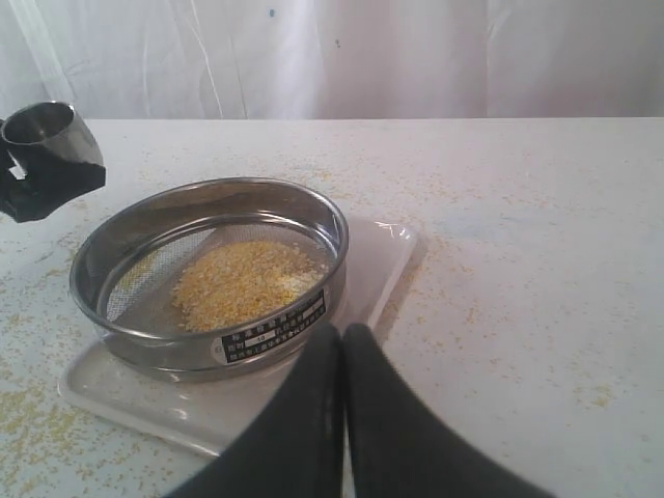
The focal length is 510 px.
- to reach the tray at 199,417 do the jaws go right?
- No.
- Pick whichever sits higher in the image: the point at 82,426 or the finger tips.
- In the image, the finger tips appear higher than the point at 82,426.
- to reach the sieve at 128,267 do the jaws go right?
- No.
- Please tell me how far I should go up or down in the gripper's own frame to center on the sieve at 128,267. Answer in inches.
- Go 4.3 in down.
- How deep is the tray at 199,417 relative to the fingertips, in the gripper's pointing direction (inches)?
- 6.3 in or so.
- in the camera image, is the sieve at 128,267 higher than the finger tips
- Yes.
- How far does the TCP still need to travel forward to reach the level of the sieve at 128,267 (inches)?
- 11.7 in.
